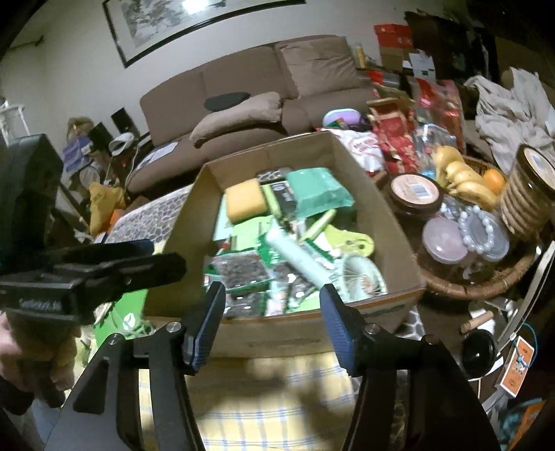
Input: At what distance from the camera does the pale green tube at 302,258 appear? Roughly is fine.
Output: Approx. 24cm
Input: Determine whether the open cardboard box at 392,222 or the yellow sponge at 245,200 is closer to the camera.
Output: The open cardboard box
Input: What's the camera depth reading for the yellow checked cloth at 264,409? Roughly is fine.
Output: Approx. 21cm
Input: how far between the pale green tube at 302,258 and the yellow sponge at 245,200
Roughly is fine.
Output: Approx. 19cm
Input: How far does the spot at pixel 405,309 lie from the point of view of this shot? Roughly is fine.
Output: Approx. 16cm
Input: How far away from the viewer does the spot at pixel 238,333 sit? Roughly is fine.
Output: Approx. 19cm
